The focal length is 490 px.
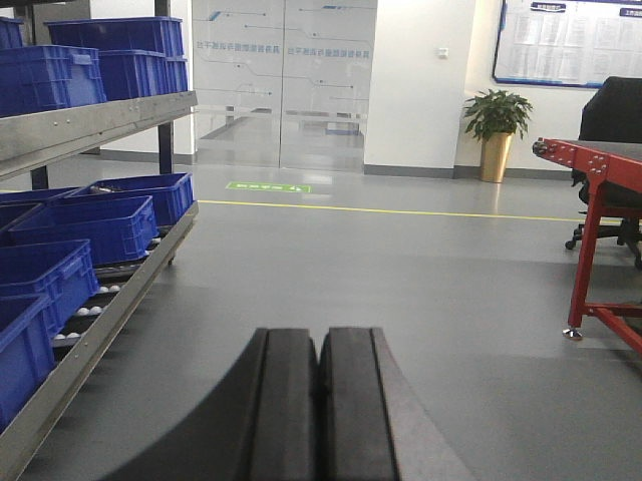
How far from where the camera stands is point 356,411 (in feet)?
0.283

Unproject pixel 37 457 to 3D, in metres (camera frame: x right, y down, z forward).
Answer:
(-0.720, 0.611, 1.289)

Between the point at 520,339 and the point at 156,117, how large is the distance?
1.635 m

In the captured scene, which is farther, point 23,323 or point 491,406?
point 491,406

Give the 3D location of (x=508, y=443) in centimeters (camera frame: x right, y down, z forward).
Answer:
(55.8, 63.4, 143.3)

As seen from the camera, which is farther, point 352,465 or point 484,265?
point 484,265

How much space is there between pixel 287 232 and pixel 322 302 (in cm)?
100.4

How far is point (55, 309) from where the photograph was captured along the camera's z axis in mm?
1230

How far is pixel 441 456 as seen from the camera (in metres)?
0.076

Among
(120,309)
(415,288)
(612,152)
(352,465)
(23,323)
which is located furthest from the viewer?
(415,288)

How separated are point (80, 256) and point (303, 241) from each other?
1.752m

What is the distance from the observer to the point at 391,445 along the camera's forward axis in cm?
7.9

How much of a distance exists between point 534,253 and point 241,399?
10.631ft

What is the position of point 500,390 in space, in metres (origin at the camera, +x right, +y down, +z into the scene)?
(0.626, 0.564, 1.677)

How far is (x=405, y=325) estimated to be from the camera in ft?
6.799

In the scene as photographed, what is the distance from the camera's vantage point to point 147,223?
6.092 feet

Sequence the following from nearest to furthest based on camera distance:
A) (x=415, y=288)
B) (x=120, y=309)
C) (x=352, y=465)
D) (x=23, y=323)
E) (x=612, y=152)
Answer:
(x=352, y=465) → (x=23, y=323) → (x=120, y=309) → (x=612, y=152) → (x=415, y=288)

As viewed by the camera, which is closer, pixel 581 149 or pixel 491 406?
pixel 491 406

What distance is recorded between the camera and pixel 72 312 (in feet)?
4.347

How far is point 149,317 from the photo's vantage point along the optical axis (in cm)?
203.2

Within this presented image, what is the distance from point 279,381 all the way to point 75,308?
1415 mm

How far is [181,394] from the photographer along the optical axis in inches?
61.79

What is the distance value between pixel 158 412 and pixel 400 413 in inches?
61.88
